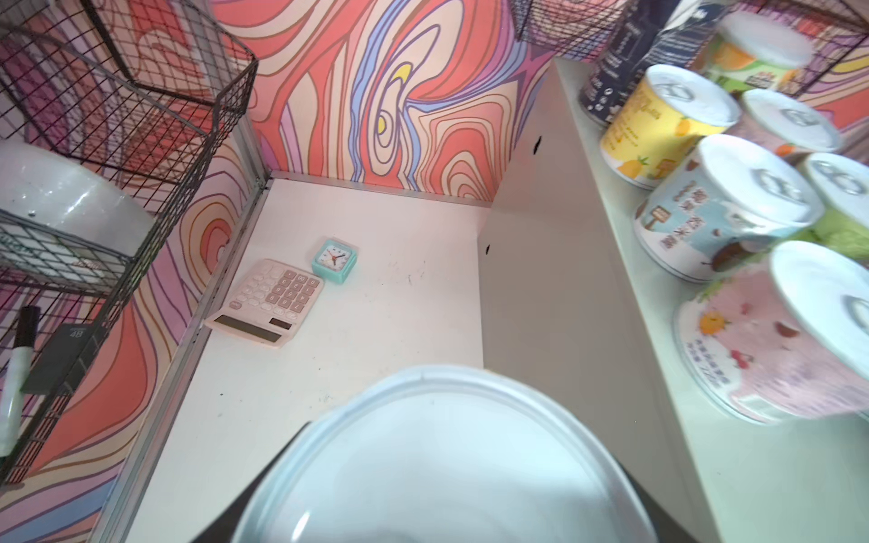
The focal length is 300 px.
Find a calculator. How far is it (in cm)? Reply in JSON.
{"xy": [264, 311], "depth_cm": 48.6}
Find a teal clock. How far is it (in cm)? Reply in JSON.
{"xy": [333, 263], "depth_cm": 55.1}
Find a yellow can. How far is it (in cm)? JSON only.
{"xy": [677, 108], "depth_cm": 22.3}
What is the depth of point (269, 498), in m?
0.063
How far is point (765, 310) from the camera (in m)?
0.147
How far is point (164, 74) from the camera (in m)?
0.426
